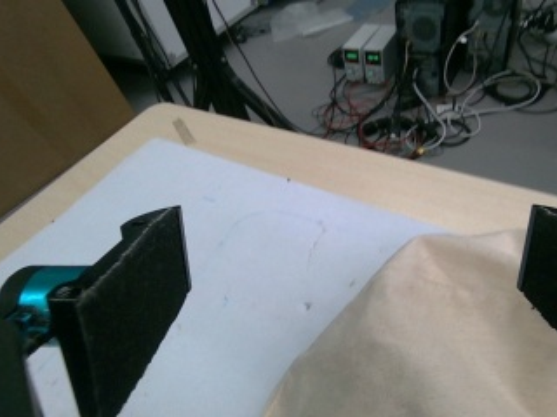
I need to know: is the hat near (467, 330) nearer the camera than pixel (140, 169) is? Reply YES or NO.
YES
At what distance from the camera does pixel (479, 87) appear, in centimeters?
approximately 136.4 centimeters
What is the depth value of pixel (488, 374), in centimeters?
approximately 17.5 centimeters
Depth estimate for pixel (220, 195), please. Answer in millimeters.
approximately 343 millimeters
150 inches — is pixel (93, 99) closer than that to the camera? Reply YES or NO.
YES
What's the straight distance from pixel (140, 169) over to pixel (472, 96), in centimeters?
approximately 134.4 centimeters
